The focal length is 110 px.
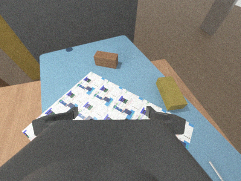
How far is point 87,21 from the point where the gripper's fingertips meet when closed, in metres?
0.52

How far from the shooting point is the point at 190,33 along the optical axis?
2.24 m

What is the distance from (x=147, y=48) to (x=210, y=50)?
112.5 cm

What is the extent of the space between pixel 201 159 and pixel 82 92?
28.8 centimetres

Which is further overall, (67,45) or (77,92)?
(67,45)

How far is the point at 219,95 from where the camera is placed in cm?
133.7

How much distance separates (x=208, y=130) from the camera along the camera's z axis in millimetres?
223

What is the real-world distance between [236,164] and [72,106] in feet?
1.11

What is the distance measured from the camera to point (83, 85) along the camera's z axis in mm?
292

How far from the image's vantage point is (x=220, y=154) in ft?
0.65

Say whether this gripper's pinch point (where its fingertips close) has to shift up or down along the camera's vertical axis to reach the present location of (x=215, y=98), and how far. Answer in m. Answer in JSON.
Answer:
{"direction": "down", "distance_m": 0.066}

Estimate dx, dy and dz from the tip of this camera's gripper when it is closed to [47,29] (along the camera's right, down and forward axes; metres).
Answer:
(-0.324, -0.309, 0.333)

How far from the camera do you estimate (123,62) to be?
1.150ft

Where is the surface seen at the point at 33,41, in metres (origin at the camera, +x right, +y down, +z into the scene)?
(-0.418, -0.237, 0.512)

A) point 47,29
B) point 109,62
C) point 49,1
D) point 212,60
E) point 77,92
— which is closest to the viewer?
point 77,92

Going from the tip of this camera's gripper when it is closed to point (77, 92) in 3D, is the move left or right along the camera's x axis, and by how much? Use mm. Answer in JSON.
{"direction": "left", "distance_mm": 101}

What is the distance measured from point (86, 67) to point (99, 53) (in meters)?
0.06

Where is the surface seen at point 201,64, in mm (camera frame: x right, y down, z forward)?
(1270, -406, 1672)

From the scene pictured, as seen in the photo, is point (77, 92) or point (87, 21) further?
point (87, 21)

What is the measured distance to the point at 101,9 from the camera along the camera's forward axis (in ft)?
1.58

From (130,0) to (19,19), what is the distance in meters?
0.47

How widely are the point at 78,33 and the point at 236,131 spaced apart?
164.4cm

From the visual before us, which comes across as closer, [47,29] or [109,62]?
[109,62]

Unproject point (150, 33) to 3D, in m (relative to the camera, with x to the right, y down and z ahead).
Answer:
(0.624, -1.205, 2.246)

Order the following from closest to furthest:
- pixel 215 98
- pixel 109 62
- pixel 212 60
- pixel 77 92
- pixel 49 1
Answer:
pixel 77 92 → pixel 109 62 → pixel 49 1 → pixel 215 98 → pixel 212 60

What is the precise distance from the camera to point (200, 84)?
4.723 feet

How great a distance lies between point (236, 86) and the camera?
142.3cm
